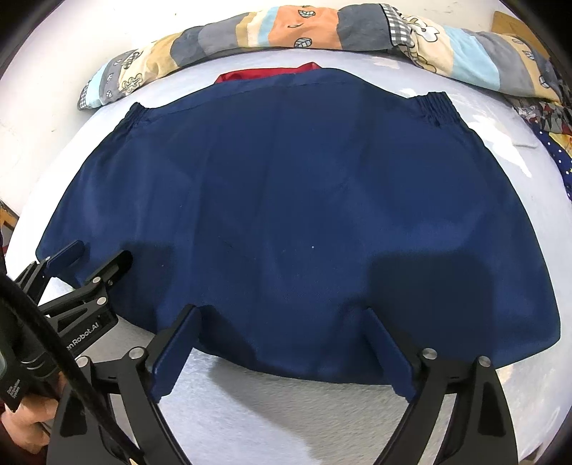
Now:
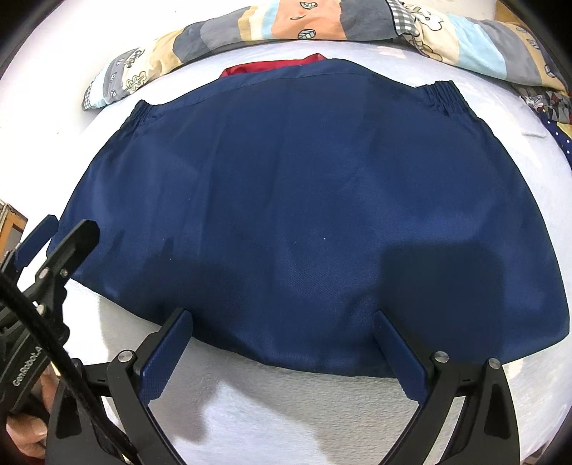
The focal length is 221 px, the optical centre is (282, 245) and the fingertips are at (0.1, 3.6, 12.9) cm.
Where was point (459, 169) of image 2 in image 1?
[447, 179]
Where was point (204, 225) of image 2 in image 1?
[195, 235]
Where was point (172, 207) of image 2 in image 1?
[162, 212]
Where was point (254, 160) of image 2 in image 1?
[243, 167]
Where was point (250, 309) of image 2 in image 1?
[236, 316]
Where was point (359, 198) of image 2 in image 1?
[346, 208]
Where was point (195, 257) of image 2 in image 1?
[185, 265]
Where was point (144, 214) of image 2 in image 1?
[135, 218]
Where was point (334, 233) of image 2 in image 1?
[321, 244]
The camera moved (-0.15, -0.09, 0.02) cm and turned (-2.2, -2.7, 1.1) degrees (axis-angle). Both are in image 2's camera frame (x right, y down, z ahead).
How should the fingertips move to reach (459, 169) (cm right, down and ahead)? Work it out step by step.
Match in image 1: (447, 179)
Lens distortion: too large to triangulate
Depth by eye ≈ 11.9 cm
Right of the camera ≈ 13.4 cm
Down from the camera ≈ -5.7 cm
Offset = (right, down, depth) - fingertips = (13.4, -5.7, 11.9) - (0.1, 3.6, 12.9) = (13.3, -9.3, -1.0) cm
If I closed now, would that point be between the fingertips? no
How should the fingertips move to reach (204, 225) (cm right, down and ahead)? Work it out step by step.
Match in image 1: (195, 235)
Lens distortion: small
Without the rotation = (195, 235) rotated by (2.2, 2.7, -1.1) degrees = (206, 228)
Shift in y = 228 - 225 = 3 px, too small to triangulate
Depth by eye ≈ 14.7 cm
Right of the camera ≈ -5.5 cm
Down from the camera ≈ -1.4 cm
Offset = (right, down, depth) - fingertips = (-5.5, -1.4, 14.7) - (0.1, 3.6, 12.9) = (-5.6, -5.0, 1.8) cm
If I closed now, would that point be between the fingertips? no
